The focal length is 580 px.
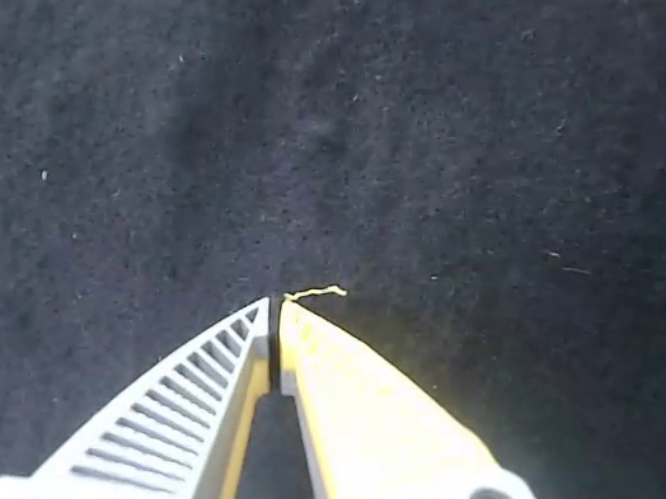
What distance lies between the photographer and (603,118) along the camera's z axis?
134mm

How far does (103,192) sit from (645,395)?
13.4 cm

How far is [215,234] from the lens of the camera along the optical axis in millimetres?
140

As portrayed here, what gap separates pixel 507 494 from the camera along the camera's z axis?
76 millimetres

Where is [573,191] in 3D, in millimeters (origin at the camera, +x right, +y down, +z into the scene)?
(54, -13, 134)

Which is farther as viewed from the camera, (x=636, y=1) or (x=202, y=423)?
(x=636, y=1)

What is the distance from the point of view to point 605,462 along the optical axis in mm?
131

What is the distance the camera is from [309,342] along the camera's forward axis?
4.46 inches

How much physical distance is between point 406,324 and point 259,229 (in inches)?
1.62

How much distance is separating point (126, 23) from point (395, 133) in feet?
0.245

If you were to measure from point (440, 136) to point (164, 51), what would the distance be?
7.2cm

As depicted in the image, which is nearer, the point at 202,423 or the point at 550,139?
the point at 202,423

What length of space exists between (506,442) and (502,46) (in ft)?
0.297

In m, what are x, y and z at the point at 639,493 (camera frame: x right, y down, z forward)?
(0.066, 0.053, 0.130)

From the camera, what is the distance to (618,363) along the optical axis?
0.432ft

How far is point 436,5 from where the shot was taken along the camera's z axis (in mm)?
138

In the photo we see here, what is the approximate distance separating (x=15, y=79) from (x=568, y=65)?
0.137m

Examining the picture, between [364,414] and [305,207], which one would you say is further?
[305,207]

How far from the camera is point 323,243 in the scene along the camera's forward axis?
0.138 meters

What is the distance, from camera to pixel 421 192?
13.6 cm

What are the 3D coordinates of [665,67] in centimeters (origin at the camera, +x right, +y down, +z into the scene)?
(7.5, -4.1, 13.3)
